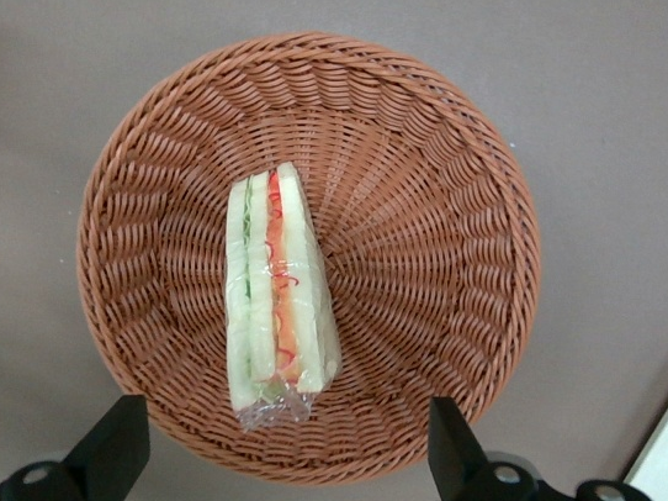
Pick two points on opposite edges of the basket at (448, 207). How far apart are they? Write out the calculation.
True span ≈ 28.9 cm
Edges: (146, 95), (472, 421)
Apparent span = √((472 - 146)² + (421 - 95)²) = 461 px
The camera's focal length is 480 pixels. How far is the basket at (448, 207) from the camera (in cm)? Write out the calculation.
Depth = focal length × true span / apparent span = 480 × 28.9 / 461 = 30.1 cm
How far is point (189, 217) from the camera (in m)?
0.341
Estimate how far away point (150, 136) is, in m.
0.297
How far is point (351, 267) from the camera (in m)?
0.339
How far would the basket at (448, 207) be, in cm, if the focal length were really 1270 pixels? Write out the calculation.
Depth = focal length × true span / apparent span = 1270 × 28.9 / 461 = 79.6 cm
